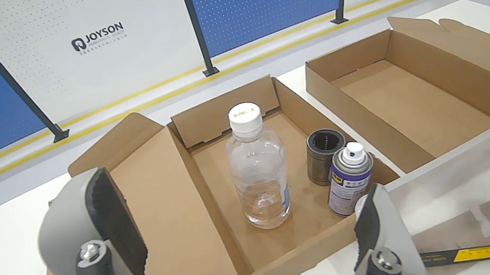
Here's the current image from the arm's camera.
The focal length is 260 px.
How wide does the bottle at (254,148) measure? Use cm. Format: JSON
Answer: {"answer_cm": 5.8}
Depth to the spray can at (351,167), please. Use cm. Format: JSON
Answer: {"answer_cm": 27.8}
When you look at this photo, can you tell me which of the two, the metal cylinder at (322,142) or the bottle at (254,148), is positioned farther away from the camera that took it? Format: JSON
Answer: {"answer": "metal cylinder"}
